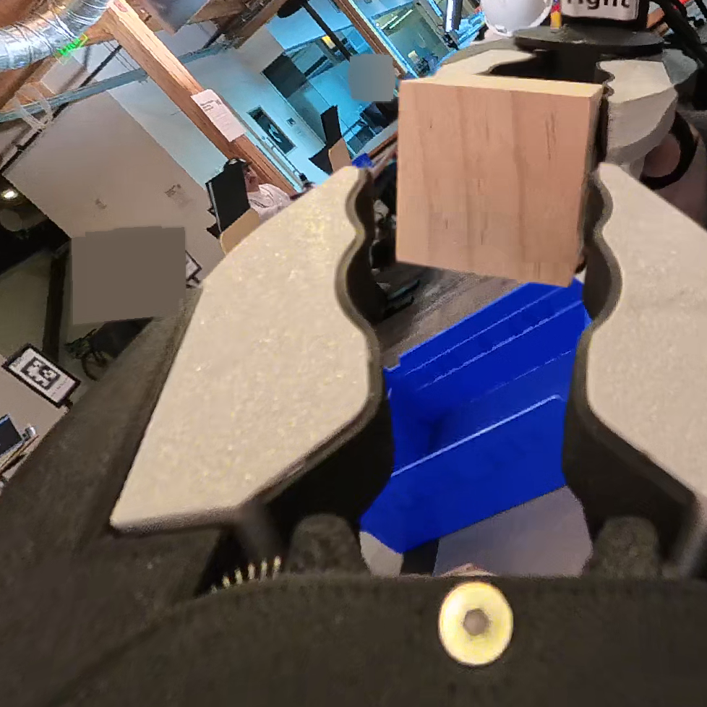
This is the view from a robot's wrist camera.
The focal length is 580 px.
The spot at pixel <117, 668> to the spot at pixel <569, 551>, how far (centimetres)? 49.8cm
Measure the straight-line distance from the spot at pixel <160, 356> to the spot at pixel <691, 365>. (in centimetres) 7.1cm
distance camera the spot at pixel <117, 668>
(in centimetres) 5.8cm
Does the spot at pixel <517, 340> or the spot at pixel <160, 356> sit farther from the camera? The spot at pixel <517, 340>
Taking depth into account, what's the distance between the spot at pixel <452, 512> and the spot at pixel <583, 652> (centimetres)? 57.1cm
